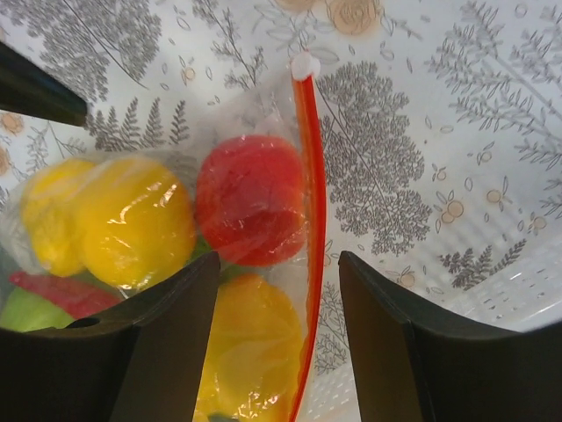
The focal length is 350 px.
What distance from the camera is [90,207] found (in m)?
0.173

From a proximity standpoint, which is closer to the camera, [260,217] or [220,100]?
[260,217]

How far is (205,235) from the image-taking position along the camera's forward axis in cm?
19.0

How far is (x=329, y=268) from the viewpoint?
257 mm

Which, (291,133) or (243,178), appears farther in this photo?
(291,133)

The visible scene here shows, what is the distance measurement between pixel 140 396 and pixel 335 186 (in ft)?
0.628

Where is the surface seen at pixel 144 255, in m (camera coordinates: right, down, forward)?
(-0.069, 0.020, 0.172)

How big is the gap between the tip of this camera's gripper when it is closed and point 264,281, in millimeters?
63

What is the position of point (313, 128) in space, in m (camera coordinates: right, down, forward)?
(0.022, -0.058, 0.232)

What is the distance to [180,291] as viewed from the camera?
0.317ft

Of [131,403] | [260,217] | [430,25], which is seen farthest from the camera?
[430,25]

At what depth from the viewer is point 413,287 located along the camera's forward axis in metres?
0.248

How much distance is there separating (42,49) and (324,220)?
0.807ft

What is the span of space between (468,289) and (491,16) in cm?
17.3

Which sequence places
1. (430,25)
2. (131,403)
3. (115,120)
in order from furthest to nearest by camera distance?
(115,120)
(430,25)
(131,403)

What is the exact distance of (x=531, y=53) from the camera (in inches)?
7.80

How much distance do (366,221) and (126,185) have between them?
0.510ft

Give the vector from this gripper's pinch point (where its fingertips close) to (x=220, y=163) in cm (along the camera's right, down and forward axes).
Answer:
(-3.1, -4.6, 3.7)

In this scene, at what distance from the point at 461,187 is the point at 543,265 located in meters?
0.075

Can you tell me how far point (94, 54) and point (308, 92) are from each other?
0.161 meters

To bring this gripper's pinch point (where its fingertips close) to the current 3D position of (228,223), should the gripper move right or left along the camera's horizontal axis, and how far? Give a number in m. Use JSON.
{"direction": "left", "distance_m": 0.026}

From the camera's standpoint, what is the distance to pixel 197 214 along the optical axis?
191mm

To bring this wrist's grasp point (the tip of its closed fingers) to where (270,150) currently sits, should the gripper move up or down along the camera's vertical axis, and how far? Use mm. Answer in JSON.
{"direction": "up", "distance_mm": 54}

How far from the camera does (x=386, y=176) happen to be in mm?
232

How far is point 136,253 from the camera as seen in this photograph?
0.171 metres

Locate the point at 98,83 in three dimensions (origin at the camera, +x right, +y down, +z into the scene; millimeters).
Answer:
(-136, -98, 255)

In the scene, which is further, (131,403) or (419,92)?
(419,92)
